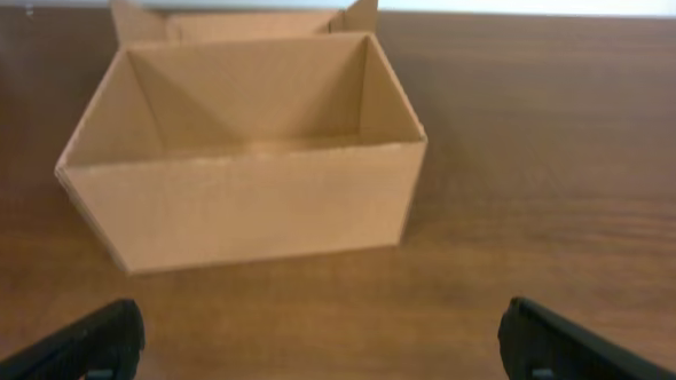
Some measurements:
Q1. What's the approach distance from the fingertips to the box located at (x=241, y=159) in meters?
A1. 0.111 m.

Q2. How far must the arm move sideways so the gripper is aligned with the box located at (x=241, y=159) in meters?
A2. It comes to 0.045 m left.

